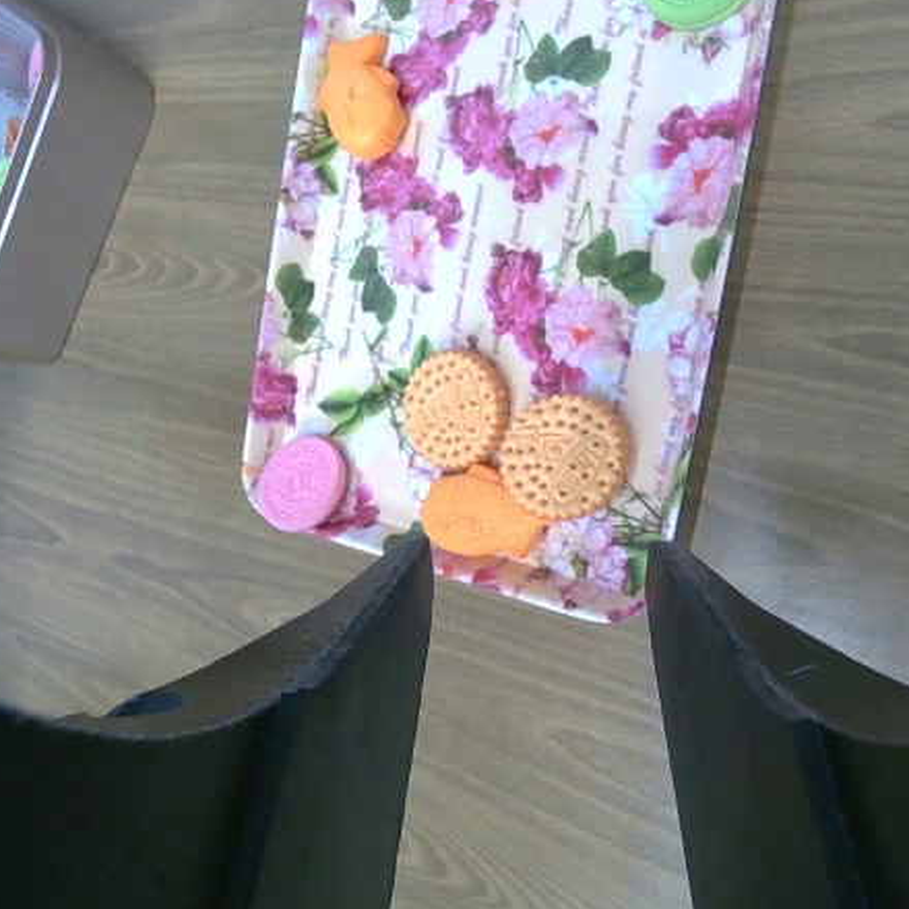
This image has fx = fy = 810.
If the robot shifts sideways to the camera's left, does it go away from or toward the green cookie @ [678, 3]?
away from
Relative to the gripper in the camera image, which side does the green cookie leave unoccupied, left or right?
left
